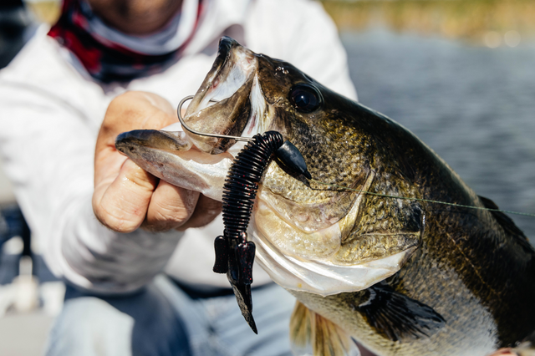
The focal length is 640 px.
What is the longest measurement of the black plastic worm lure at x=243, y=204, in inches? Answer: 3.9
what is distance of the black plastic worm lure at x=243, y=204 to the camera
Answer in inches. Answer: 13.2
